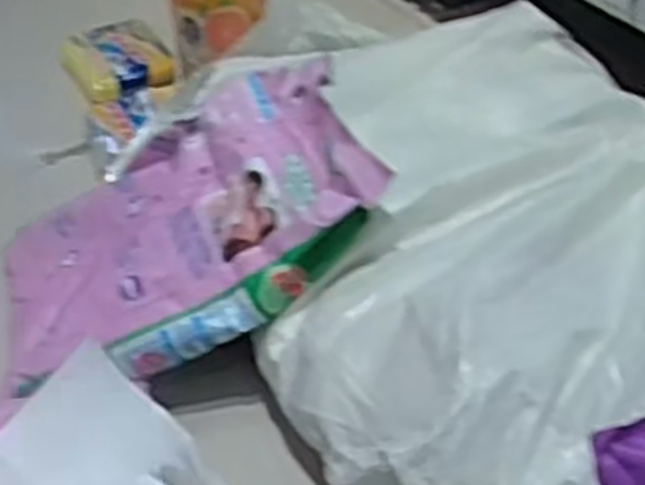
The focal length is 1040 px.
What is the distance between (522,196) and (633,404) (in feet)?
0.738

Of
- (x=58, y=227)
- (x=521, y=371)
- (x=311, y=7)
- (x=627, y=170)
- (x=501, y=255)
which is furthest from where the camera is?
(x=311, y=7)

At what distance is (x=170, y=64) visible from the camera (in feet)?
3.733

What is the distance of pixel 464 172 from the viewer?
83.2 cm

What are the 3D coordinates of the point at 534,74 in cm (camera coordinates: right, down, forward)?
(19.3, -15.3, 95.8)

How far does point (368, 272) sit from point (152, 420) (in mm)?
438

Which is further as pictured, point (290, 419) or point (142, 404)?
point (290, 419)

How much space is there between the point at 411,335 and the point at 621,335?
0.430 feet

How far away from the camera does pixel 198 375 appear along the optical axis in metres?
0.803

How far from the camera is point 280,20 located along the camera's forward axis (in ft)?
3.356

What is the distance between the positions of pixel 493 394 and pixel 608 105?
398mm

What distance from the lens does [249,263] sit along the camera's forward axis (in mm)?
775

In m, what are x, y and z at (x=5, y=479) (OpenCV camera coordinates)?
(-0.103, 0.077, 0.337)

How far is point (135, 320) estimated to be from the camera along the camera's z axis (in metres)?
0.785

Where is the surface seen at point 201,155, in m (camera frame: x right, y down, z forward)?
(-0.095, -0.068, 0.819)

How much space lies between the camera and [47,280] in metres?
0.875

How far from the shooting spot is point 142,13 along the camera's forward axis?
4.402 feet

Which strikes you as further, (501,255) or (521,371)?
(501,255)

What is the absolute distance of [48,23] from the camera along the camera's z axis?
1.362 meters

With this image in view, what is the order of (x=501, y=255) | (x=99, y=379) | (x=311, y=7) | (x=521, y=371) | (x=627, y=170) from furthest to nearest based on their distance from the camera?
(x=311, y=7) → (x=627, y=170) → (x=501, y=255) → (x=521, y=371) → (x=99, y=379)

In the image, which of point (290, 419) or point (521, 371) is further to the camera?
point (290, 419)

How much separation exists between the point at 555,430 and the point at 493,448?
0.041 m

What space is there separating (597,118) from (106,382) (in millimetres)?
641
